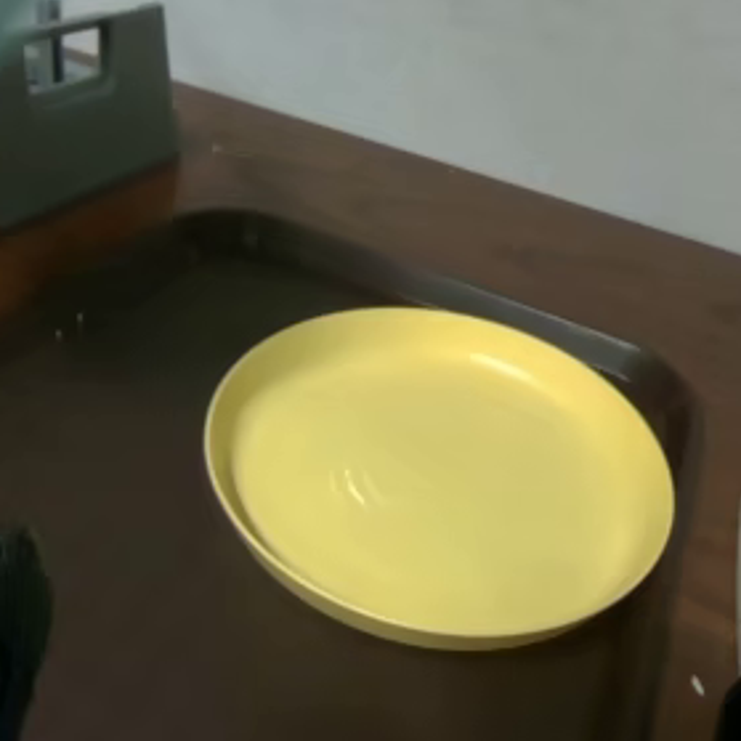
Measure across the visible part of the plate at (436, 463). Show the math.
True size: about 18.0 cm
Edges: (209, 422), (665, 536)
Size in the image = sqrt((665 - 209)^2 + (536 - 422)^2) = 470 px
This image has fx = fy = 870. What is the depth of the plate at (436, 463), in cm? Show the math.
Distance from the camera = focal length * true size / size in the image = 870 * 18.0 / 470 = 33.3 cm
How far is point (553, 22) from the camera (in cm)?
57.9
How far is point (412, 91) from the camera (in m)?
0.632
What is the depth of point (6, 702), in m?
0.087
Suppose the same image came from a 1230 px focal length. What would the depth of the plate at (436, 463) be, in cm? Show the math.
Distance from the camera = focal length * true size / size in the image = 1230 * 18.0 / 470 = 47.1 cm
